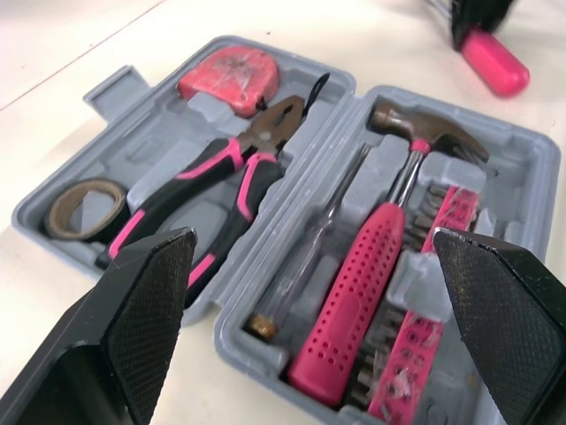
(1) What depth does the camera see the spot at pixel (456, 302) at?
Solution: About 91 mm.
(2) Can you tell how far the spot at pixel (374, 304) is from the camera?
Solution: It's roughly 159 mm from the lens.
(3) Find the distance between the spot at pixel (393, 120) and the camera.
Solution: It's about 221 mm away.
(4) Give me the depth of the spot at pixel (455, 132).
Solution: Maybe 211 mm.
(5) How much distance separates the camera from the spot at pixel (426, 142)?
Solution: That's 209 mm.
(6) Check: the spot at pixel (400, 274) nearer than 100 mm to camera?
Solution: no
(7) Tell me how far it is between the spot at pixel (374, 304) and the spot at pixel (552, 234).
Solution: They're about 111 mm apart.
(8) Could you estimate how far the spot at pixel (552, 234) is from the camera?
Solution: The depth is 186 mm.
